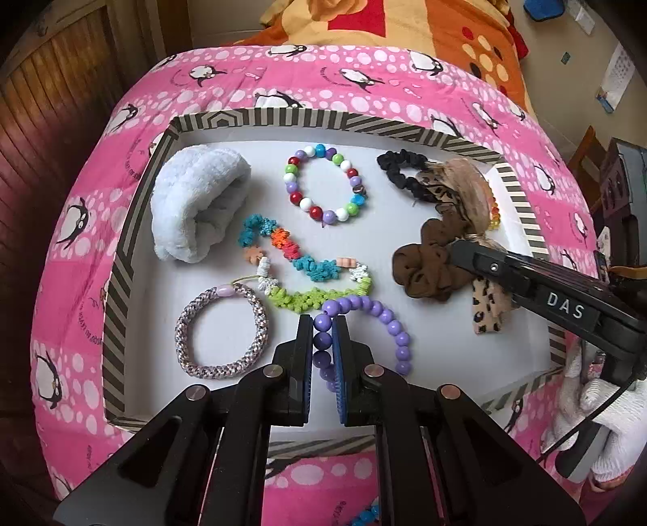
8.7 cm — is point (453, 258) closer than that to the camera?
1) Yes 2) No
2
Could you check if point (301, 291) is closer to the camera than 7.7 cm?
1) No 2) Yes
1
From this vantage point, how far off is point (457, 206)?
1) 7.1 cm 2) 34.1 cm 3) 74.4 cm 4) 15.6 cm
4
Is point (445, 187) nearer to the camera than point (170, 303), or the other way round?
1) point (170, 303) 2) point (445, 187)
1
